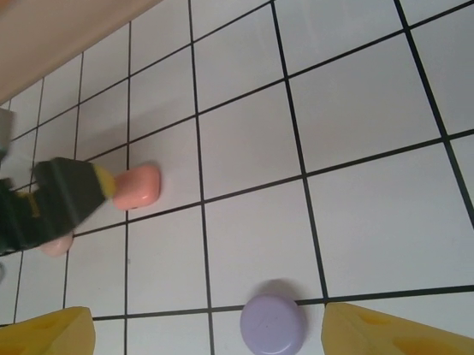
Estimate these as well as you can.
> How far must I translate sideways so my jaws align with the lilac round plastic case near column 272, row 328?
5.1cm to the right.
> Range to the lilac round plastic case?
24.8cm.
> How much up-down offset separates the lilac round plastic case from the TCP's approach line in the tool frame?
12.3cm down.
